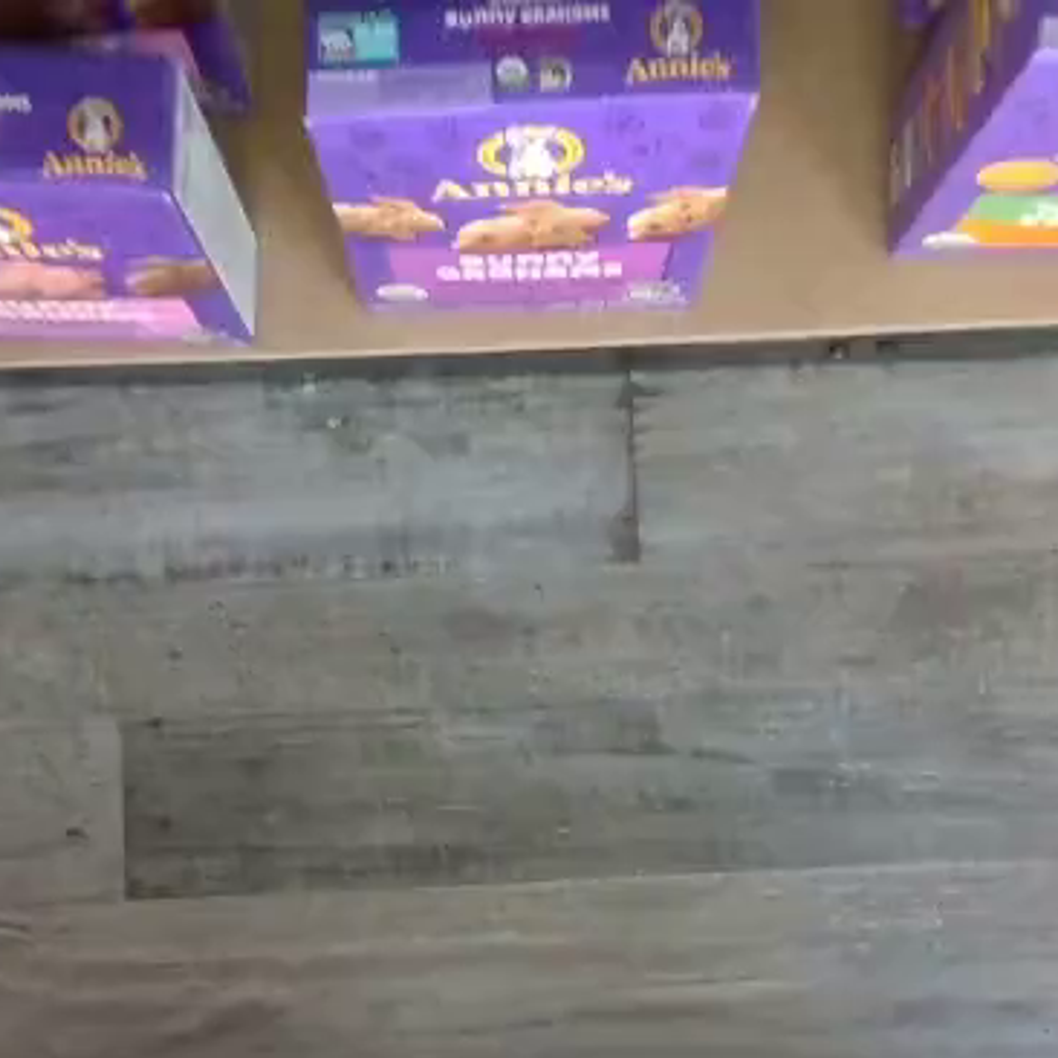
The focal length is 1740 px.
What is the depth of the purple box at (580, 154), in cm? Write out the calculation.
Actual size: about 13.6 cm
Edges: (319, 154), (738, 154)
Size in pixels = 738 - 319 = 419 px
Distance = focal length * actual size / size in pixels = 1740 * 13.6 / 419 = 56.5 cm
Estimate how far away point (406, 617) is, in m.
0.79
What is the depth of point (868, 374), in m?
0.79
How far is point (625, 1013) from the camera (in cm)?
77.3
